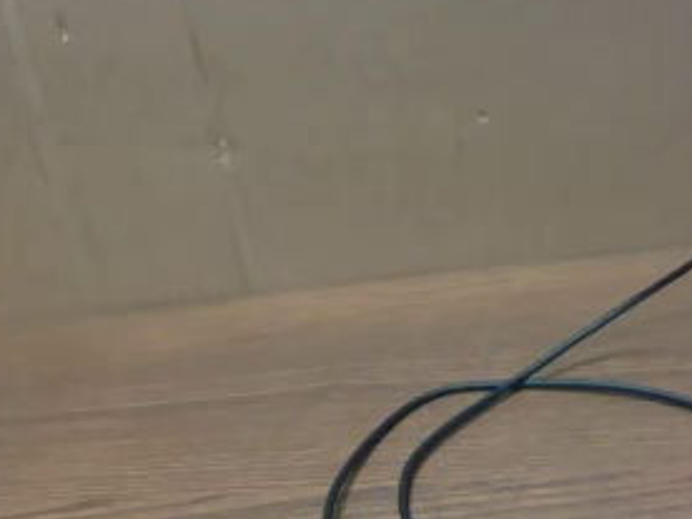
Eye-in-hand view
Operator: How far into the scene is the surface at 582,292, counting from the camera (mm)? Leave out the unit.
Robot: 572
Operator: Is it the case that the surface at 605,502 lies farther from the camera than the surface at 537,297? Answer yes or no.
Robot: No
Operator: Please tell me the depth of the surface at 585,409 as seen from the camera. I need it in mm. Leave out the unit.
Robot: 443
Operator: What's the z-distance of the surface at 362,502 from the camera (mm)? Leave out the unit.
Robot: 398
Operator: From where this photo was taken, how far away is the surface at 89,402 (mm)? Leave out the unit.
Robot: 538
